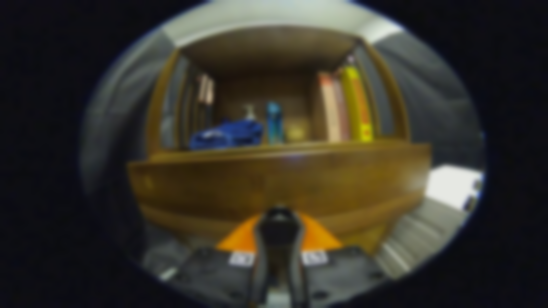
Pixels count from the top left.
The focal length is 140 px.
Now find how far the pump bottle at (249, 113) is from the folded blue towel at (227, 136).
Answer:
28.4 centimetres
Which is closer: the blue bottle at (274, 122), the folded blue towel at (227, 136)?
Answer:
the folded blue towel
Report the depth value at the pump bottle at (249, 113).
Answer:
57.0 centimetres
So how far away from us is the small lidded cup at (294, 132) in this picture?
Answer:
51.8 centimetres
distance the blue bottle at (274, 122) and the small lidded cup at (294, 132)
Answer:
10.0 centimetres
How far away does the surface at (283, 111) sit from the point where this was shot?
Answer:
59.8 centimetres
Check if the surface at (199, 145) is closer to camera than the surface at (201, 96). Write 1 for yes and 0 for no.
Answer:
1
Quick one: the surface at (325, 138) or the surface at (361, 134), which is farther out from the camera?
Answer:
the surface at (325, 138)
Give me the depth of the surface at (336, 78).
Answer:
39.4 centimetres
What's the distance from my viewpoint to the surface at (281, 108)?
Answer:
59.5 centimetres
